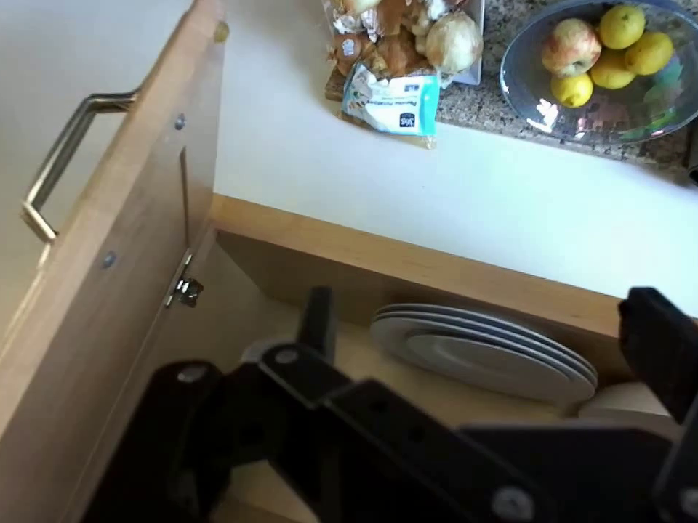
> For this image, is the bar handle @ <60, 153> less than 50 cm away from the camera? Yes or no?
yes
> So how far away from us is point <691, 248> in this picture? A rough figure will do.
83 cm
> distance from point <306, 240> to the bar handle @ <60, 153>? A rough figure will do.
33 cm
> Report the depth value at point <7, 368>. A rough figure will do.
21 cm
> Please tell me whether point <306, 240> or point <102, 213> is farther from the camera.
point <306, 240>
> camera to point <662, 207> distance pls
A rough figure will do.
86 cm
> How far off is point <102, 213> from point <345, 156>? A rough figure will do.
77 cm
